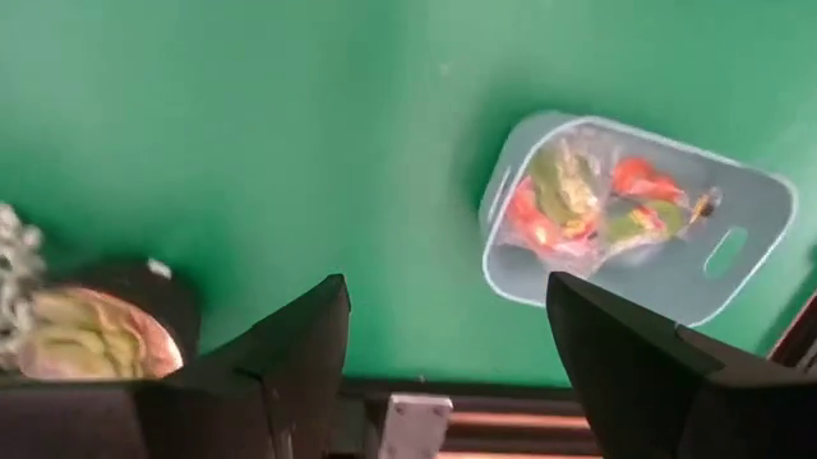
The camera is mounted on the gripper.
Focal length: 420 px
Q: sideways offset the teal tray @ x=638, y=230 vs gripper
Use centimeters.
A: right: 12.8
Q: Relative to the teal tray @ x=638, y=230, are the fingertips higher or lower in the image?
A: lower
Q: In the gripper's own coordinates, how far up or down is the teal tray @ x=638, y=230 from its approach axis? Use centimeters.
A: down: 3.1
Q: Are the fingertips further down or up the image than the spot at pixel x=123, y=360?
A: up
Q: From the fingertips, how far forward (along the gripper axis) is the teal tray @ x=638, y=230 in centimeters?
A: 13.6
